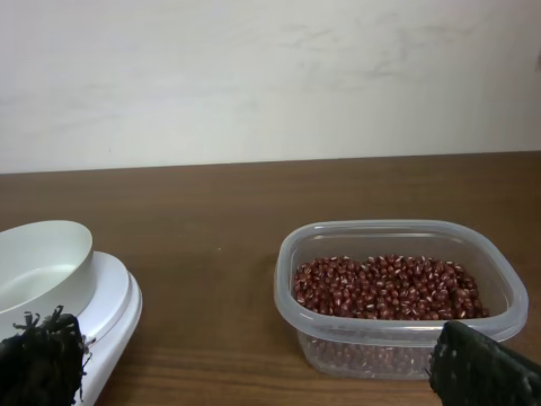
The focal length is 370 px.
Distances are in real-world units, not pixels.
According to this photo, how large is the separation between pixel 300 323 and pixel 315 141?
422 mm

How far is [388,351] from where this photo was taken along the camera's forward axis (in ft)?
0.77

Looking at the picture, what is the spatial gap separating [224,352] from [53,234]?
189 millimetres

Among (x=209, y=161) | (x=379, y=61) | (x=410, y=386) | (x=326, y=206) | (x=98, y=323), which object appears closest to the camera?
(x=410, y=386)

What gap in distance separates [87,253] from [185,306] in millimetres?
104

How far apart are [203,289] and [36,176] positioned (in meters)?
0.48

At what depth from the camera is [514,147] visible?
0.59 metres

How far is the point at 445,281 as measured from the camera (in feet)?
0.92

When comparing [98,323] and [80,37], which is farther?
[80,37]

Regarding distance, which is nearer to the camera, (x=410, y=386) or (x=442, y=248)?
(x=410, y=386)

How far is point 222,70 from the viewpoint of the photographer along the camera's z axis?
564 mm

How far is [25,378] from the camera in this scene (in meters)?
0.07

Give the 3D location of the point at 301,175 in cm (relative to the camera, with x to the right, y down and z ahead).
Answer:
(4.8, -4.3, 57.1)

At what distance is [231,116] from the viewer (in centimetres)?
59.8

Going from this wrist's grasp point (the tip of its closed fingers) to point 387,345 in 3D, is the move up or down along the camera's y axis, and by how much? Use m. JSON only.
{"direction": "down", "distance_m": 0.049}

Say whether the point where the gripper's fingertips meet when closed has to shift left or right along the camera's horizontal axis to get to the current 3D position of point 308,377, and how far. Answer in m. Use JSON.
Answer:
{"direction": "right", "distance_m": 0.030}

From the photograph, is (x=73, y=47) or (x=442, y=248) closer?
(x=442, y=248)

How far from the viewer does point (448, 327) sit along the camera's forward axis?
0.09 metres

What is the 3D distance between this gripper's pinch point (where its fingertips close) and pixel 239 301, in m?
0.26

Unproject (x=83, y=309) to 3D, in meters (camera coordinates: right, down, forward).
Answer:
(-0.151, 0.086, 0.292)

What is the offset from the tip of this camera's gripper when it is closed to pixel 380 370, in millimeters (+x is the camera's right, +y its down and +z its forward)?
(78, 81, 158)

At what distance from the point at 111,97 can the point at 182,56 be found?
0.469 ft

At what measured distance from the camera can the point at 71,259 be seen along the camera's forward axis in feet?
1.09

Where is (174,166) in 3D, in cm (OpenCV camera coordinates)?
(-17.1, -6.5, 64.4)

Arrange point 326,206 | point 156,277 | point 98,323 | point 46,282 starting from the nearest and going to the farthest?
point 98,323
point 46,282
point 156,277
point 326,206

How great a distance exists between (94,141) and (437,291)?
59.5cm

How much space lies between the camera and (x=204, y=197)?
53.2 cm
